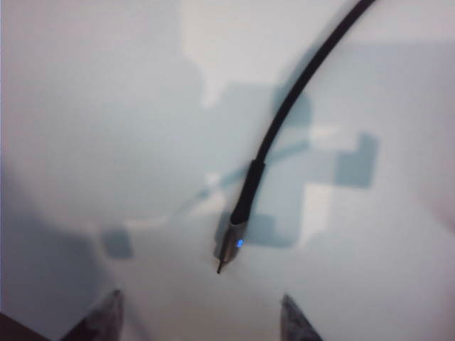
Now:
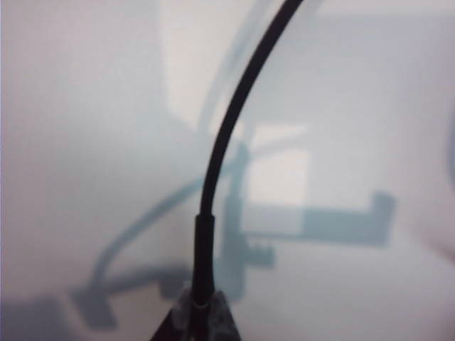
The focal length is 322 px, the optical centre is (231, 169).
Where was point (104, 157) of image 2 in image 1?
[176, 112]
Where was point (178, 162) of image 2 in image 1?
[235, 122]
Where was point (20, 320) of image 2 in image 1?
[82, 245]
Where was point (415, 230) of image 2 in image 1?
[421, 199]
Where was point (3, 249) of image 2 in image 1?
[79, 182]
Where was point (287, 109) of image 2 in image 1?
[331, 87]
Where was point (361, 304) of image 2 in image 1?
[369, 259]
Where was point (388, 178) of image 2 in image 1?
[405, 153]
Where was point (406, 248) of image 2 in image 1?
[412, 214]
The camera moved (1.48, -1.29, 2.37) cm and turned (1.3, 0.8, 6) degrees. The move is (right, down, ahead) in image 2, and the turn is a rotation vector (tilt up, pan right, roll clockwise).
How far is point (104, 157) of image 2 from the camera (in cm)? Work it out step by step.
Same point in image 1: (176, 112)
Lens distortion: small
With the camera's turn undone = (176, 112) rotated by (-1.3, -0.8, -6) degrees = (166, 126)
Disparity in x = 166 - 104 = 62 px
Pixels from centre = 166 - 231 = -65 px
Depth = (focal length * move right - pixels from centre * move ahead) / disparity = (322 * 1.48 - (-65) * 2.37) / 62 = (476.56 - (-154.05)) / 62 = 630.61 / 62 = 10.2 cm
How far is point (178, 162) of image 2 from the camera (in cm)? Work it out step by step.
Same point in image 1: (235, 122)
Lens distortion: small
With the camera's turn undone = (235, 122) rotated by (-1.3, -0.8, -6) degrees = (226, 129)
Disparity in x = 226 - 178 = 48 px
Pixels from centre = 226 - 231 = -5 px
Depth = (focal length * move right - pixels from centre * move ahead) / disparity = (322 * 1.48 - (-5) * 2.37) / 48 = (476.56 - (-11.85)) / 48 = 488.41 / 48 = 10.2 cm
